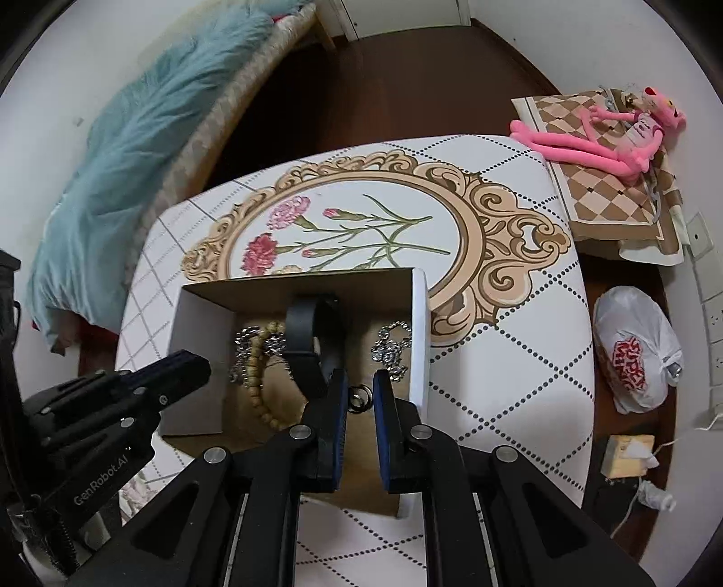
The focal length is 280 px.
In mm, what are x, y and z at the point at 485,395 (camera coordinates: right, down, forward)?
(83, 59, 165)

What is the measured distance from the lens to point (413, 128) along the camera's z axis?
860 millimetres

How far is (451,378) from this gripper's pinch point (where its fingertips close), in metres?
0.077

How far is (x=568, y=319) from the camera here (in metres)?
0.159

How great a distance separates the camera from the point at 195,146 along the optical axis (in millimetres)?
466

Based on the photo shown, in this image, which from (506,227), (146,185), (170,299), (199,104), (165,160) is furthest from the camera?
(199,104)

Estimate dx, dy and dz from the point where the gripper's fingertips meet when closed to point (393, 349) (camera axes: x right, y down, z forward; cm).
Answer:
(2.2, -0.7, 6.2)

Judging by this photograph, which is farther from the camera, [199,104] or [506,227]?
[199,104]

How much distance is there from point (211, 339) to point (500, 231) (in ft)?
0.830

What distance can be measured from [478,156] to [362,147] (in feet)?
0.398

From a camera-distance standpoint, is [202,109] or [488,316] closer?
[488,316]

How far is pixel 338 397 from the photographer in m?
0.098

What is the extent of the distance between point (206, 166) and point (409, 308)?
2.044 ft

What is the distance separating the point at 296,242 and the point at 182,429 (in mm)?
192

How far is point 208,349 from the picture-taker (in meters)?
0.208

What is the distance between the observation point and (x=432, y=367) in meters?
0.182

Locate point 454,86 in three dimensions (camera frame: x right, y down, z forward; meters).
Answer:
(0.415, -0.968, 0.884)

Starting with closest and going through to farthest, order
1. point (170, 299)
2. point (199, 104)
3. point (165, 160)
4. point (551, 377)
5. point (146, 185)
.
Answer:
point (551, 377)
point (170, 299)
point (146, 185)
point (165, 160)
point (199, 104)

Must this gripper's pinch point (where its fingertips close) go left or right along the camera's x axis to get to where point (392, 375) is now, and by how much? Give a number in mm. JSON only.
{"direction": "right", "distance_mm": 22}

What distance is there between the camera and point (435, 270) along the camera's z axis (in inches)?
7.95

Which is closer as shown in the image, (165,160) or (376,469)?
(376,469)

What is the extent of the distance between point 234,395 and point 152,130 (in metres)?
0.545

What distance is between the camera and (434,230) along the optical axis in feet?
0.695

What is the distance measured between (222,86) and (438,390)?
85.8cm

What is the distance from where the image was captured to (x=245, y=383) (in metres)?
0.219

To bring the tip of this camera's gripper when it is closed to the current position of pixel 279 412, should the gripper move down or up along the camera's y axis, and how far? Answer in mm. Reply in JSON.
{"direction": "down", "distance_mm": 47}

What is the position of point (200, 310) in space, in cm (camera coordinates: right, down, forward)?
(-12.9, 0.3, 20.1)
